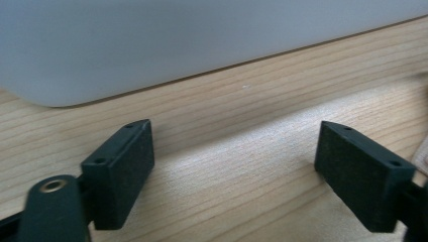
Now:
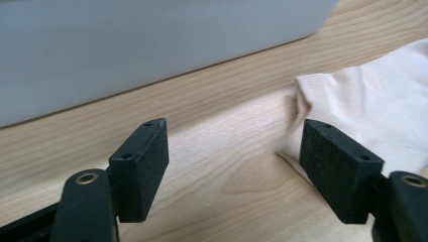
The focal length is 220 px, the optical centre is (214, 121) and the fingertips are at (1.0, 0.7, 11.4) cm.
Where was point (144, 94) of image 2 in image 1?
[230, 76]
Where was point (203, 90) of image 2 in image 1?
[301, 76]
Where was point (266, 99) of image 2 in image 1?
[387, 92]
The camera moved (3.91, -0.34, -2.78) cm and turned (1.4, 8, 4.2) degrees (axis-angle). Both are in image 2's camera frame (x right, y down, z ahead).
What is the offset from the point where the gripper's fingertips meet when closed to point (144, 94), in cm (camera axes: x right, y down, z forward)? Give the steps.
Same point in image 1: (230, 76)
Lens distortion: small
Corrected for the turn = (230, 76) rotated by (-1.4, -8, -4.2) degrees = (196, 82)
Disparity in x = 196 - 144 = 52 px
Pixels from centre = 196 - 214 = -18 px
Depth = (focal length * move right - pixels from centre * move ahead) / disparity = (220 * 3.91 - (-18) * (-2.78)) / 52 = (860.2 - 50.04) / 52 = 810.16 / 52 = 15.6 cm
Right of the camera = (x - centre x) * depth / focal length = (144 - 214) * 15.6 / 220 = -5.0 cm
Down from the camera = (y - centre y) * depth / focal length = (94 - 121) * 15.6 / 220 = -1.9 cm
From the fingertips = (right, down, depth) - fingertips = (-5.0, -1.9, 15.6) - (1.0, 0.7, 11.4) = (-6.0, -2.6, 4.2) cm
Would closing now pinch that exact spot? no
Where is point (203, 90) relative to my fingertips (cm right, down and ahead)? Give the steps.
Same point in image 1: (301, 76)
Lens distortion: small
Corrected for the turn = (301, 76) rotated by (-1.4, -8, -4.2) degrees = (264, 79)
Disparity in x = 264 - 203 = 61 px
Pixels from centre = 264 - 214 = 50 px
Depth = (focal length * move right - pixels from centre * move ahead) / disparity = (220 * 3.91 - 50 * (-2.78)) / 61 = (860.2 - (-139)) / 61 = 999.2 / 61 = 16.4 cm
Right of the camera = (x - centre x) * depth / focal length = (203 - 214) * 16.4 / 220 = -0.8 cm
Down from the camera = (y - centre y) * depth / focal length = (90 - 121) * 16.4 / 220 = -2.3 cm
From the fingertips = (right, down, depth) - fingertips = (-0.8, -2.3, 16.4) - (1.0, 0.7, 11.4) = (-1.8, -3.0, 5.0) cm
Would closing now pinch that exact spot? no
